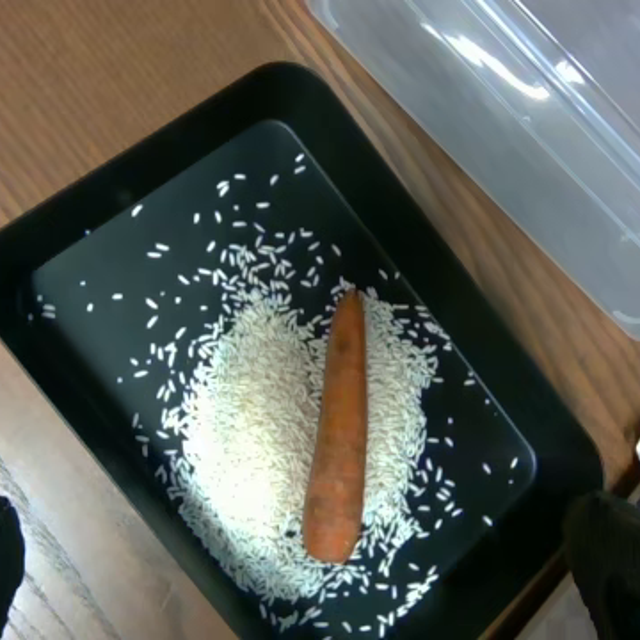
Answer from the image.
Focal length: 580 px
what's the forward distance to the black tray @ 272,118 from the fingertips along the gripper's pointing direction 25.0 centimetres
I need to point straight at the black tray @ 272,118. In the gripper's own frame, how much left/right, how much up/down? 0.9 centimetres left / 3.4 centimetres up
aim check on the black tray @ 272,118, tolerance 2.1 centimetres nope
